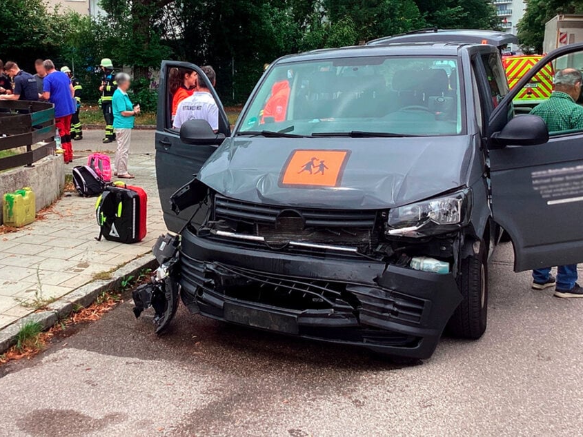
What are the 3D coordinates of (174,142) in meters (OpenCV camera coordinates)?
(-1.05, -0.69, 6.10)

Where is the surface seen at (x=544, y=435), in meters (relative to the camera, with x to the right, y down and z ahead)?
(1.29, 1.11, 3.44)

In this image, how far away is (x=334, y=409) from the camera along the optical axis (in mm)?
3738

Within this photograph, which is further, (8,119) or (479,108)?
(8,119)

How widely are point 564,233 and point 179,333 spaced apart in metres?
2.93

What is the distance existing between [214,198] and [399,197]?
1.27 m

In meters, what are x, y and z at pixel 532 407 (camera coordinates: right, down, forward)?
(1.34, 1.05, 3.75)

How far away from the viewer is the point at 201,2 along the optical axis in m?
26.5

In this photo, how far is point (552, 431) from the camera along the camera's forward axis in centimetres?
348

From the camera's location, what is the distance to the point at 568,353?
178 inches

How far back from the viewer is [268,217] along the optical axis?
13.7ft

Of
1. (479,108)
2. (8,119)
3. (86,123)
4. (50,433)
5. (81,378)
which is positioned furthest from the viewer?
(86,123)

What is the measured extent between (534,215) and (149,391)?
2.99m

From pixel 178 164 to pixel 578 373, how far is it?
368 centimetres

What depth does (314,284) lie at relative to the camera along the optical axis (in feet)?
13.2

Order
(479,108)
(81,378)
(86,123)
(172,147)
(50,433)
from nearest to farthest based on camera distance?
(50,433)
(81,378)
(479,108)
(172,147)
(86,123)

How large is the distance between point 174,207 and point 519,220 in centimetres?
251

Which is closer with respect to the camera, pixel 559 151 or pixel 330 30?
pixel 559 151

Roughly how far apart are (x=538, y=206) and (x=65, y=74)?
1047 cm

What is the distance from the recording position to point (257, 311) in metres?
4.12

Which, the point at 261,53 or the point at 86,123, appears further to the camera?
the point at 261,53

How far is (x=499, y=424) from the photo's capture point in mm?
3554

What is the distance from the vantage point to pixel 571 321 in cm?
514
